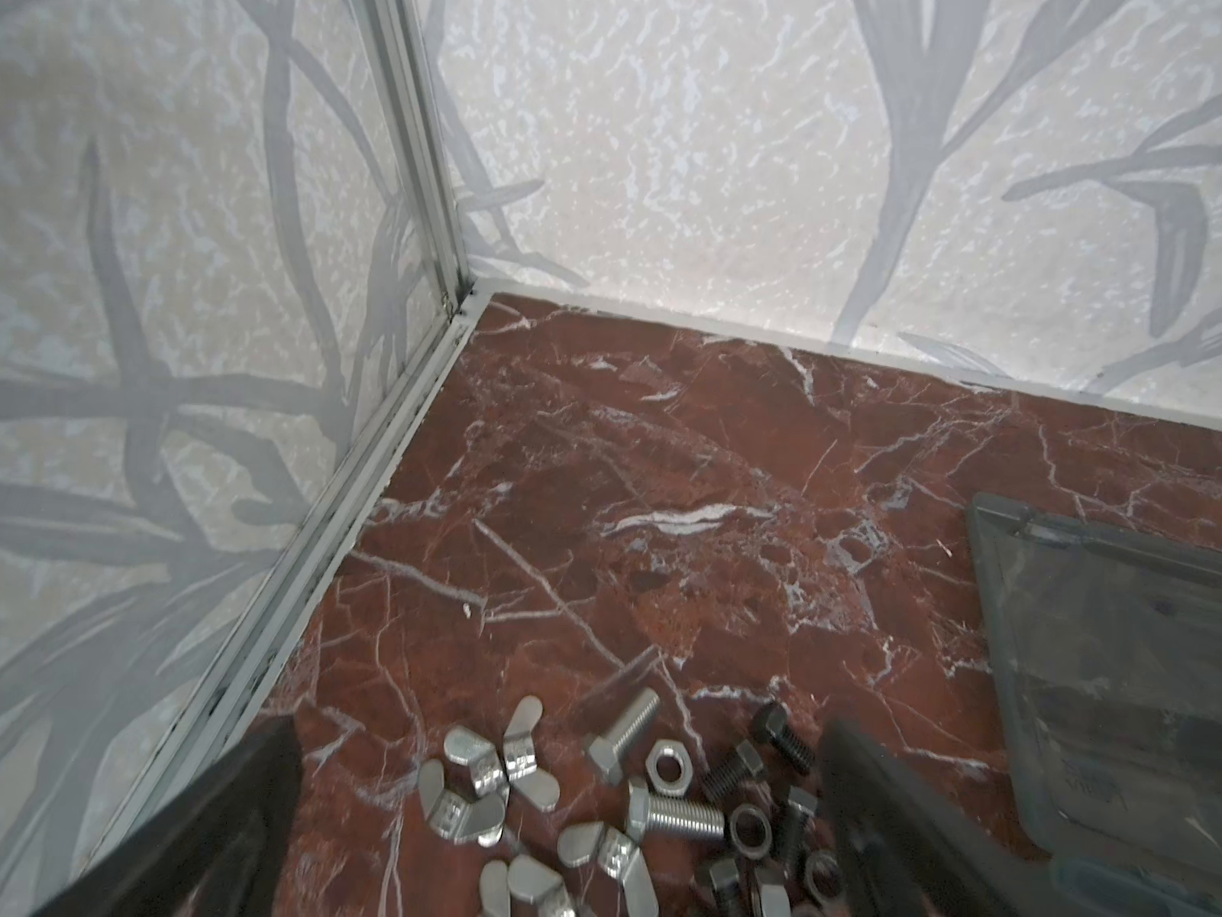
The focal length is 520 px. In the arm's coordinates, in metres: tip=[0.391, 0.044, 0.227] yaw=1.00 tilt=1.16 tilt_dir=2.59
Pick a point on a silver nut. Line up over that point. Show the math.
Silver nut: at (670, 750)
Going straight down, the gripper lands at: (572, 854)
Offset right in the picture ≈ 0.054 m
Offset up in the picture ≈ 0.042 m
Picture right, in the arm's axes = (cos(yaw), sin(yaw)) = (cos(1.00), sin(1.00)) = (0.540, 0.841)
Picture up, in the arm's axes = (-sin(yaw), cos(yaw)) = (-0.841, 0.540)
Move = offset right × picture right + offset up × picture up = 0.054 × (0.540, 0.841) + 0.042 × (-0.841, 0.540) = (-0.006, 0.068) m
New position = tip + move = (0.391, 0.044) + (-0.006, 0.068) = (0.385, 0.112) m
Length of the move = √((-0.006)² + 0.068²) = 0.068 m
Already lined up (within 0.02 m)? 0.068 ≥ 0.02, so no
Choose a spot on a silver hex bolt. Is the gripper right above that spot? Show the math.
Silver hex bolt: at (604, 750)
Going straight down, the gripper lands at: (572, 854)
Offset right in the picture ≈ 0.017 m
Offset up in the picture ≈ 0.040 m
Picture right, in the arm's axes = (cos(yaw), sin(yaw)) = (cos(1.00), sin(1.00)) = (0.540, 0.841)
Picture up, in the arm's axes = (-sin(yaw), cos(yaw)) = (-0.841, 0.540)
Move = offset right × picture right + offset up × picture up = 0.017 × (0.540, 0.841) + 0.040 × (-0.841, 0.540) = (-0.024, 0.036) m
New position = tip + move = (0.391, 0.044) + (-0.024, 0.036) = (0.367, 0.080) m
Length of the move = √((-0.024)² + 0.036²) = 0.043 m
Lined up (within 0.02 m)? 0.043 ≥ 0.02, so no
